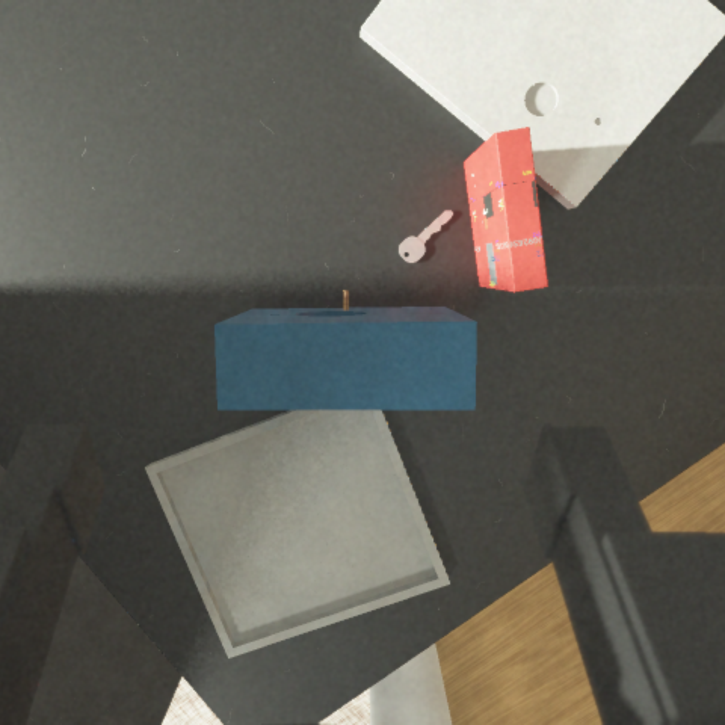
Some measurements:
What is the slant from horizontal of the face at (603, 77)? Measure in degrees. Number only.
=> 0
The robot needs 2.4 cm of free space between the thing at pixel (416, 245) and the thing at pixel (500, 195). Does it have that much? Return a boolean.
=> false
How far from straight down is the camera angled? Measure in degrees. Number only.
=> 8
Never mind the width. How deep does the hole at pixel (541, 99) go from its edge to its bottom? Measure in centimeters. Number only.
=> 0.4
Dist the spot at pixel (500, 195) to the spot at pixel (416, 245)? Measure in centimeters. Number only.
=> 11.7
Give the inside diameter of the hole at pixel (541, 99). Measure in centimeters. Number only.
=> 2.3
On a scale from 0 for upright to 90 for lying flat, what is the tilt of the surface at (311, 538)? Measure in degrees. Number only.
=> 90
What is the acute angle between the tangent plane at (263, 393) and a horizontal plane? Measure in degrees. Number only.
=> 0
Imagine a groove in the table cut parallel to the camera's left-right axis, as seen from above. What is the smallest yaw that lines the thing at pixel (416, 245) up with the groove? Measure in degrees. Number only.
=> 43
